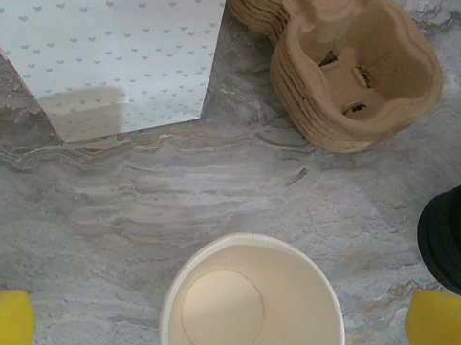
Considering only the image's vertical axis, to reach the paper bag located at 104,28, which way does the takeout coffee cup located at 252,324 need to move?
Up
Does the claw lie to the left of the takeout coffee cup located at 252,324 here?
Yes
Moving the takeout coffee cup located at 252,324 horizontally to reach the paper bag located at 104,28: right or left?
Left
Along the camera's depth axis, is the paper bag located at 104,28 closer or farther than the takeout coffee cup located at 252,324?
Closer
